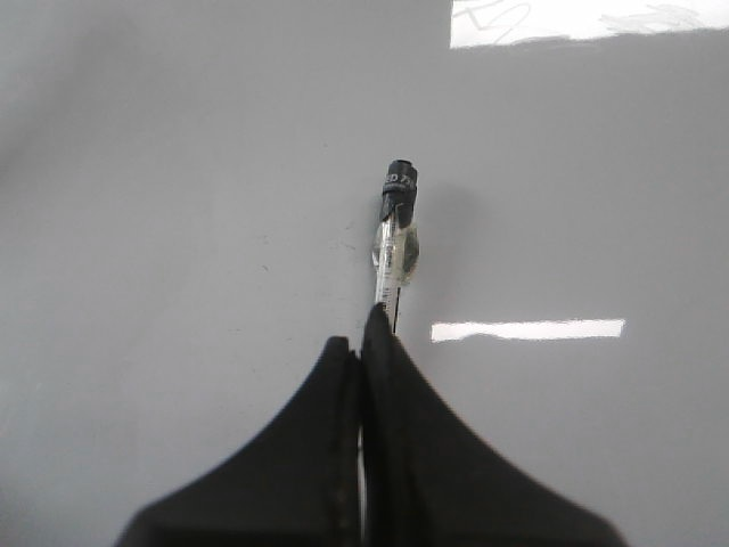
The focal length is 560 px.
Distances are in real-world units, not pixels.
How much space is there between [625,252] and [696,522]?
0.161 metres

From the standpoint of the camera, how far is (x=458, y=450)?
75 millimetres

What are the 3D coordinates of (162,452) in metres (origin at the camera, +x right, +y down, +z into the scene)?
(-0.125, 0.125, 0.349)

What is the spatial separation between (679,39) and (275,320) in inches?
13.22

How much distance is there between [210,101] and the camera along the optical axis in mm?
396

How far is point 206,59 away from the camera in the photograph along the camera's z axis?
403 millimetres

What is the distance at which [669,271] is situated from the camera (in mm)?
357

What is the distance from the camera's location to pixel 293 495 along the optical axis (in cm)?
6.1

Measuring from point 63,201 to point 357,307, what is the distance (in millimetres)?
212

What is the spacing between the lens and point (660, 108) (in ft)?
1.248

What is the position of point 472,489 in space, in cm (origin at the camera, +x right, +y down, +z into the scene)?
(1.2, 2.7, 6.4)

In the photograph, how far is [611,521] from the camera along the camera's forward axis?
0.329m

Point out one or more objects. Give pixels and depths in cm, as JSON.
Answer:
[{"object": "marker", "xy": [393, 245], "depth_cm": 34.4}]

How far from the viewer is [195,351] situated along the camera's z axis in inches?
14.21

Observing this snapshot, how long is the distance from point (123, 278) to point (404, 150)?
0.674 feet

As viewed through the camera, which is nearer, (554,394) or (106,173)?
(554,394)

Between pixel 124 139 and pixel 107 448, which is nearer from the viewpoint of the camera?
pixel 107 448

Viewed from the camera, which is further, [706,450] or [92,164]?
[92,164]
